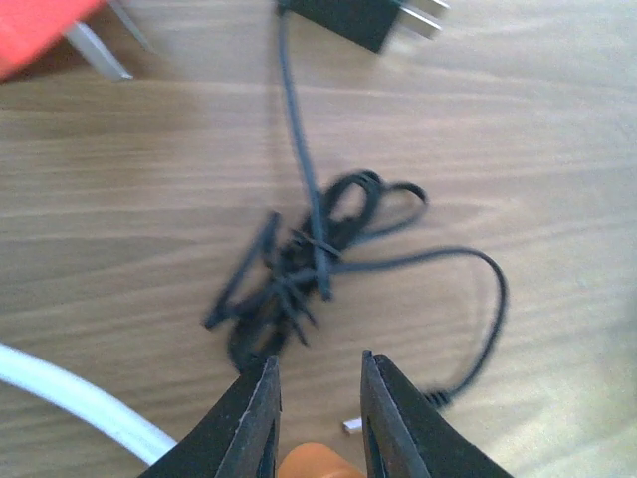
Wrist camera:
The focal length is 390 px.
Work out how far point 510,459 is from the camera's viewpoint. It's about 12.3 cm away.
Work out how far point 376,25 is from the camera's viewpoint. It's about 14.7 cm away.
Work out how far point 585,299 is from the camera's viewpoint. It's about 14.7 cm away.
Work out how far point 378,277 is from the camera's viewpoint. It's about 13.1 cm away.
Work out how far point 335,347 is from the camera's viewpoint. It's about 12.1 cm away.
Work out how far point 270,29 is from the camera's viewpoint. It's about 15.2 cm away.
